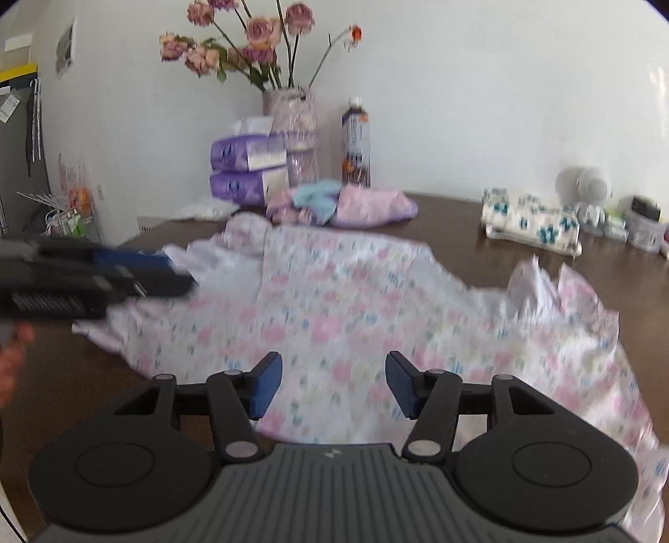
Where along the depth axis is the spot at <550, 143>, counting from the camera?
approx. 50.0 cm
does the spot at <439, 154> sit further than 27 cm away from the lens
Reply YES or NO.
YES
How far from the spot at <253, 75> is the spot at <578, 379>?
approx. 75.9 cm
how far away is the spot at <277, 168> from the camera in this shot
approx. 58.4 cm
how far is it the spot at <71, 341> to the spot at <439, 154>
approx. 72.4 cm
